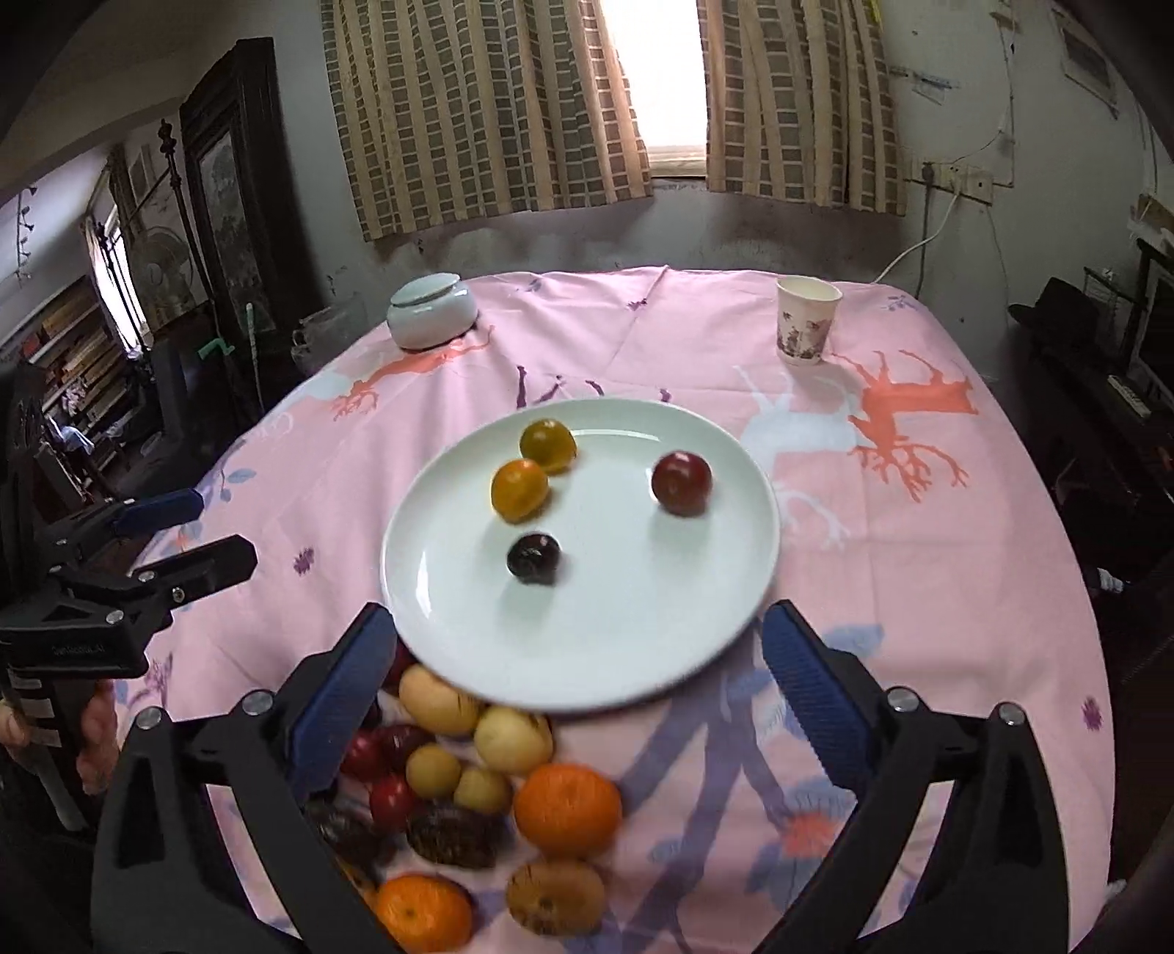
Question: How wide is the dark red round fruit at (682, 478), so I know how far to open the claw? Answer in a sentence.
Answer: The width across the dark red round fruit at (682, 478) works out to 39 mm.

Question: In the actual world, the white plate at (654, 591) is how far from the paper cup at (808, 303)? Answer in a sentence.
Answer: The distance of the white plate at (654, 591) from the paper cup at (808, 303) is about 321 mm.

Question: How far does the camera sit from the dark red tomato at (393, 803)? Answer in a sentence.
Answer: The picture puts the dark red tomato at (393, 803) at a depth of 161 mm.

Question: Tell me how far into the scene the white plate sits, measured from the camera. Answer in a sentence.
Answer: In this image, the depth of the white plate is roughly 262 mm.

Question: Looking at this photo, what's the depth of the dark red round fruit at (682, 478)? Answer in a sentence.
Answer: Along the camera's viewing axis, the dark red round fruit at (682, 478) is 285 mm out.

